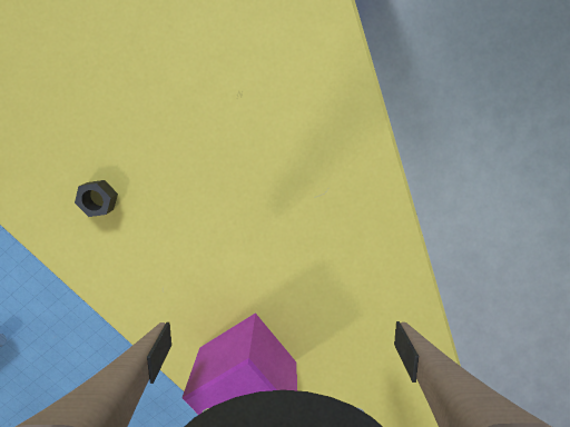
Relative to the camera, the block at (x=239, y=366) sits at a depth of 17.0 centimetres.
From the viewpoint of this photo, the spot at (x=482, y=304) is 120.1 centimetres away.
The nearer to the camera, of the spot at (x=200, y=119) and the spot at (x=531, y=316), is the spot at (x=200, y=119).
Going straight from the block at (x=239, y=366) to the nut at (x=88, y=201) covers 11.1 centimetres.
The distance from the camera to the nut at (x=88, y=201) is 18.5 centimetres.
